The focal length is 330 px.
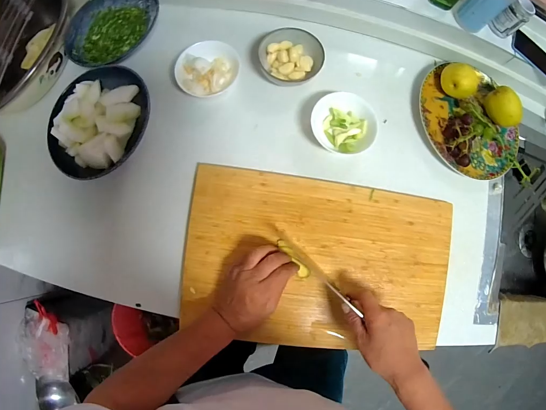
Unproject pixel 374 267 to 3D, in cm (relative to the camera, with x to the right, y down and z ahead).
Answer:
(16.7, 10.3, 51.8)

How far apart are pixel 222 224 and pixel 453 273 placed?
43.4 centimetres

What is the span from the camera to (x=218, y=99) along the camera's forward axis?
573 mm

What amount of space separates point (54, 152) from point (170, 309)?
13.30 inches

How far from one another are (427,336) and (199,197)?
1.520 ft

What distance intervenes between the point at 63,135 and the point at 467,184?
0.73 metres

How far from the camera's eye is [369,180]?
0.54 meters

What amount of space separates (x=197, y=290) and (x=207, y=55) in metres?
0.41

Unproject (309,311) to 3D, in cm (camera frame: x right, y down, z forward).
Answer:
(5.7, 16.8, 50.2)

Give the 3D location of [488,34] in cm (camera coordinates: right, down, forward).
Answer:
(43.3, -36.2, 50.2)

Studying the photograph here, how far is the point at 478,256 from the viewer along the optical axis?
557mm

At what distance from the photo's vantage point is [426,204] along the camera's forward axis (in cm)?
54.1

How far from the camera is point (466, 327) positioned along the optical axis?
1.778ft

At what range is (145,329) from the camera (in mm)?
1233

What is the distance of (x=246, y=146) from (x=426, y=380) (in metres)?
0.45

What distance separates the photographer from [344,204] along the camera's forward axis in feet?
1.73

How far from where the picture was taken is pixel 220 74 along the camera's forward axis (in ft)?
1.80

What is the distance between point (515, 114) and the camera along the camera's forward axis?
508mm
